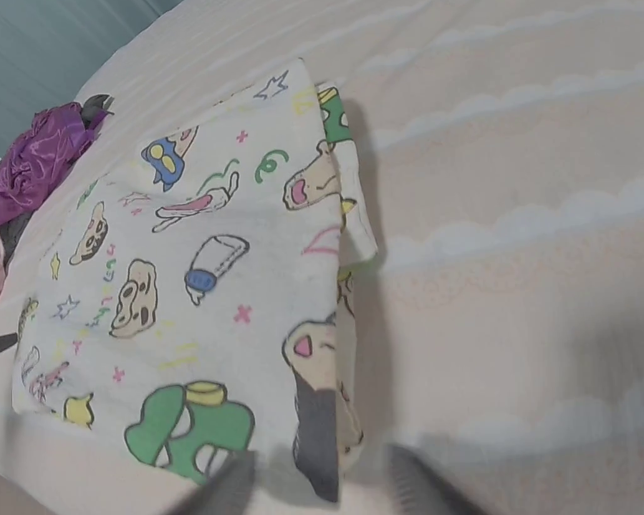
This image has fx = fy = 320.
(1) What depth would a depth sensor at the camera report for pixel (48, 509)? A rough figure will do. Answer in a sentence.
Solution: It's about 16 centimeters away.
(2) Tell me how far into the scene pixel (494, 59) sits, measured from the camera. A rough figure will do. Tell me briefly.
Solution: Depth: 17 centimeters.
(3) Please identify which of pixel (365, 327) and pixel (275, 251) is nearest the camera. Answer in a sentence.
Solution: Pixel (365, 327) is the nearer one.
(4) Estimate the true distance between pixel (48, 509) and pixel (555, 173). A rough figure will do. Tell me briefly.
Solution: Looks like 39 centimeters.
